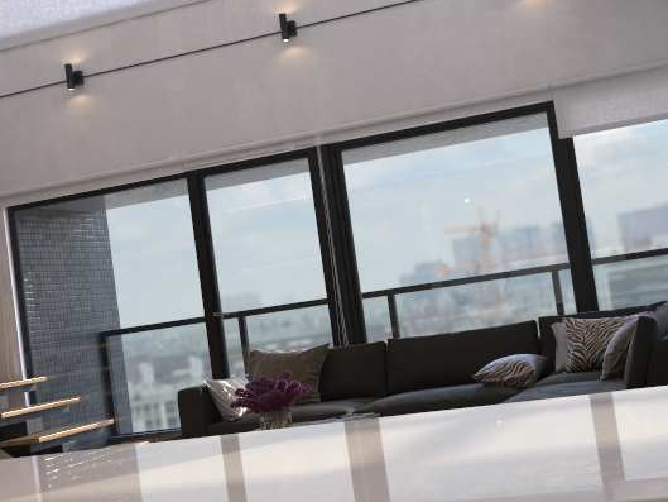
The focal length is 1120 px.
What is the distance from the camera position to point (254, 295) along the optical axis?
7.91 metres

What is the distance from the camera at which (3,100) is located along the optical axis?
858cm

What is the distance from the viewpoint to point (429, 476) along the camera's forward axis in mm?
1082

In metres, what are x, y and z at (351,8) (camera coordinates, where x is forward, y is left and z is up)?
(7.56, -0.12, 1.64)

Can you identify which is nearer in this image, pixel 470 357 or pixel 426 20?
pixel 470 357

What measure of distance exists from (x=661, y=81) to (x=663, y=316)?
90.4 inches

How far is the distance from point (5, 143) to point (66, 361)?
1699 millimetres

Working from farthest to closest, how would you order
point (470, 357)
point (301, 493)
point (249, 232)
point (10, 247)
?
point (10, 247) > point (249, 232) > point (470, 357) > point (301, 493)

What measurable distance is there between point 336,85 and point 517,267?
1741 millimetres

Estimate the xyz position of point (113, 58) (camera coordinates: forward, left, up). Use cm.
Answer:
(824, 161, 140)

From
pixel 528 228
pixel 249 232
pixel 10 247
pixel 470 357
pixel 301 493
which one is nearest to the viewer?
pixel 301 493

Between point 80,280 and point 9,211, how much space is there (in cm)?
80

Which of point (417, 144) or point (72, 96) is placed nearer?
point (417, 144)

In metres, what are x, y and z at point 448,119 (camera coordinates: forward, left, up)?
(7.32, -0.76, 0.86)

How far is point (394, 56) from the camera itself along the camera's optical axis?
7.45 m

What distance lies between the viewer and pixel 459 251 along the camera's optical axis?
7372 millimetres

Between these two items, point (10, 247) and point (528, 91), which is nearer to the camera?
point (528, 91)

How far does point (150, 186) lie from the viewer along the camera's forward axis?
26.9 feet

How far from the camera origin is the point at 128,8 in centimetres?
818

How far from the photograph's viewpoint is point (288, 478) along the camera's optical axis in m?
1.21

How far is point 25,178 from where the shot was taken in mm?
8498

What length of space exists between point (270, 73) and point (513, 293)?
2264 millimetres

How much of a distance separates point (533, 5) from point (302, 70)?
5.38 feet
